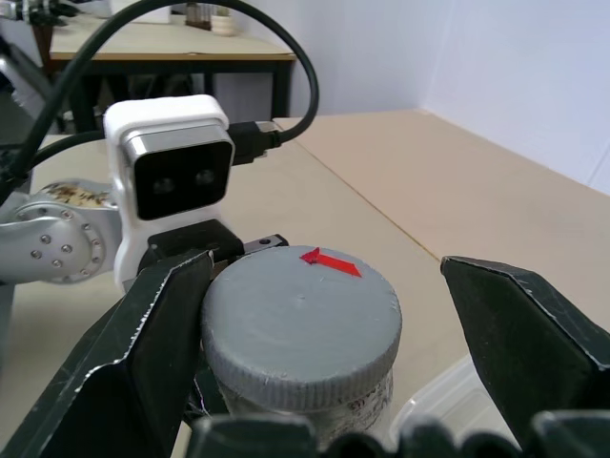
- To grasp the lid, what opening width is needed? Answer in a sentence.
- It measures about 4.6 centimeters.
